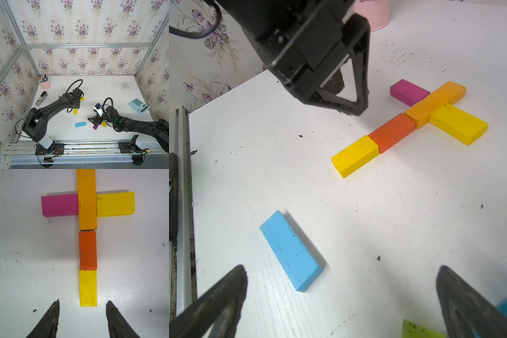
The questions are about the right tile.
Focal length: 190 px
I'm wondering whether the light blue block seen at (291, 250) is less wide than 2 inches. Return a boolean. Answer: true
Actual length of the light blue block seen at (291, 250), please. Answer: 3.4 inches
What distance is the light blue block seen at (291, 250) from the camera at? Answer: 7.9 inches
